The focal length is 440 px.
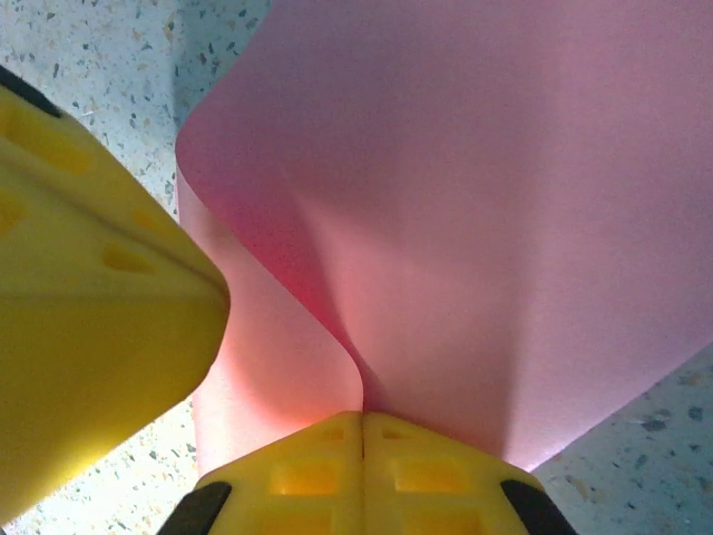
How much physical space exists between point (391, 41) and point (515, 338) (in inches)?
2.28

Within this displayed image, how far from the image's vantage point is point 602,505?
7.5 centimetres

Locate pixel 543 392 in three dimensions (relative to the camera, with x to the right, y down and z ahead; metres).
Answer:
(0.032, 0.021, 0.076)

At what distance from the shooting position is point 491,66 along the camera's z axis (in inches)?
2.84

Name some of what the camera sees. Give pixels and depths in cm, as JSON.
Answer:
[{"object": "sheet", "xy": [479, 223], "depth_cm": 7.7}]

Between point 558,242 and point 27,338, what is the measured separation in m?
0.071

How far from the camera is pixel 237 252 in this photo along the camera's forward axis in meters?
0.101

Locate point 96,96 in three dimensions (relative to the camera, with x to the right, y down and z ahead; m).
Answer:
(-0.072, -0.048, 0.118)

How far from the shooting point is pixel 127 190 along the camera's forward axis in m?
0.057

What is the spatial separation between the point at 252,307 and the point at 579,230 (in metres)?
0.070

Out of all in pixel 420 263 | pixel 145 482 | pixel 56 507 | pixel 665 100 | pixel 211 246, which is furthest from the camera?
pixel 56 507

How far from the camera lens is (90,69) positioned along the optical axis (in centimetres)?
11.8

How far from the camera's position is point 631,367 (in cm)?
7.0

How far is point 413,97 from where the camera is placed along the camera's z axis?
0.259 feet

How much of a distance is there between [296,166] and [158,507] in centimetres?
11.4

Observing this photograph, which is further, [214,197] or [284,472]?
[214,197]

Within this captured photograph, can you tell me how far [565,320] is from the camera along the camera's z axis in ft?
0.239
